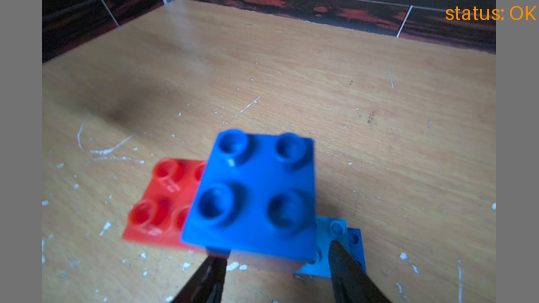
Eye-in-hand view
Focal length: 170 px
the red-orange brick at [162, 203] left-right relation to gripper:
left
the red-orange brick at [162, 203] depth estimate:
63 mm
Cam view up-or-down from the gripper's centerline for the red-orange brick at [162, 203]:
up
